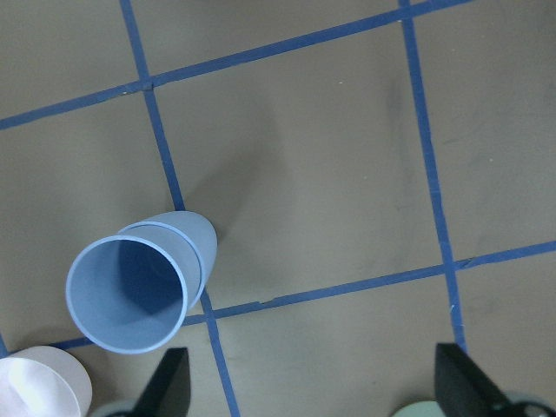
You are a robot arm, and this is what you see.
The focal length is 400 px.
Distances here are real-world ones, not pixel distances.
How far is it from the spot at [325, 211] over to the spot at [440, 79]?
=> 15.7cm
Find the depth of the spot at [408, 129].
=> 36.9cm
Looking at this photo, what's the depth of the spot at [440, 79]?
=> 35.9cm
